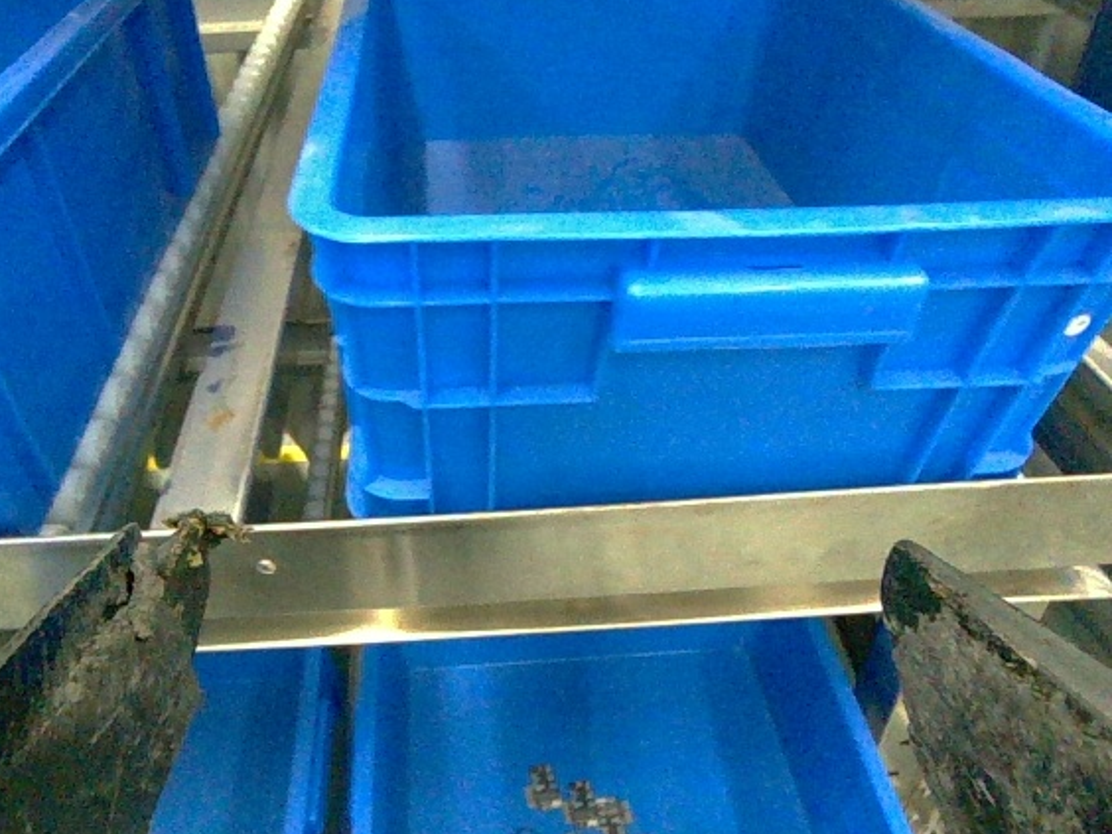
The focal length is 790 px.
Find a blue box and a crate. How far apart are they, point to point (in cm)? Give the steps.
Blue box: at (728, 736), depth ≈ 80.8 cm
Crate: at (545, 273), depth ≈ 27.5 cm
Offset in the image plane ≈ 46.8 cm
Depth offset = 80.8 - 27.5 = 53.3 cm
Total distance = √(offset in the image plane² + depth offset²) = √(46.8² + 53.3²) = 70.9 cm
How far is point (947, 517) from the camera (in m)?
0.34
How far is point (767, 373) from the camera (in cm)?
31.3
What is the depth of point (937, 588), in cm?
8.8
